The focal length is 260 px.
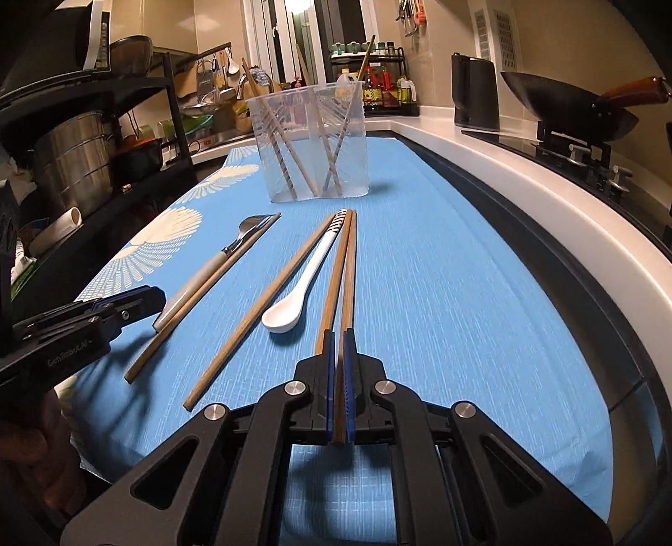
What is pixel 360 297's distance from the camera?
174 millimetres

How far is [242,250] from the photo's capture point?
23.9 cm

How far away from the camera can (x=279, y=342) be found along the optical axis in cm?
15.1

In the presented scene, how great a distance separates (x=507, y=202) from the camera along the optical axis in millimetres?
249

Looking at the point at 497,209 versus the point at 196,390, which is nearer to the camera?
the point at 196,390

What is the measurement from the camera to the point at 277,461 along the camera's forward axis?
50 millimetres

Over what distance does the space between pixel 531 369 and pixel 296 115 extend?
1.111 feet

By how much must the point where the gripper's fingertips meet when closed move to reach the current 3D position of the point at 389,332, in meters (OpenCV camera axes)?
(0.031, -0.003, 0.017)

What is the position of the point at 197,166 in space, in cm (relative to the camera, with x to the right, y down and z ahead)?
(-57.4, -45.4, 89.2)

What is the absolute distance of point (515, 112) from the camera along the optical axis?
2.286 ft

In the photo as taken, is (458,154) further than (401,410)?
Yes

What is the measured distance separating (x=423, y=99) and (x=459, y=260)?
114.0 centimetres

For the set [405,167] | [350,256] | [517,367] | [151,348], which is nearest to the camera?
[517,367]

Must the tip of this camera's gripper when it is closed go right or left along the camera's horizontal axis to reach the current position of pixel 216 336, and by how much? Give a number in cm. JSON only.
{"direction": "left", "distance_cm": 8.1}

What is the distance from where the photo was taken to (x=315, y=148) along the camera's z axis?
299 mm

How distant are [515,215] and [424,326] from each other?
0.20 m

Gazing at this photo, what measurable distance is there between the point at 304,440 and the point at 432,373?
8.0 centimetres

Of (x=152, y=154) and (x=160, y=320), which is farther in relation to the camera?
(x=152, y=154)

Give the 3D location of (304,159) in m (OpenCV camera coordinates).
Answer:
(-0.041, -0.150, 0.311)

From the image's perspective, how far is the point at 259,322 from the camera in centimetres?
16.5

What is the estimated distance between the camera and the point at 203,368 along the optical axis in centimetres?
13.5

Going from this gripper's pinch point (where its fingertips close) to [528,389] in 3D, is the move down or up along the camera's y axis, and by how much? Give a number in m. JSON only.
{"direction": "down", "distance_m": 0.024}

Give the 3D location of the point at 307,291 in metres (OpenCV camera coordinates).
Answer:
(-0.020, 0.011, 0.185)

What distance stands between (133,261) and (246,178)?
0.980ft

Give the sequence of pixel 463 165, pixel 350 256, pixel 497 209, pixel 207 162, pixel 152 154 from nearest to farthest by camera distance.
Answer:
pixel 350 256 < pixel 497 209 < pixel 463 165 < pixel 152 154 < pixel 207 162

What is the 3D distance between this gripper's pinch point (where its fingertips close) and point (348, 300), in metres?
0.04

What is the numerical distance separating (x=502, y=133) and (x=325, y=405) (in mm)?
892
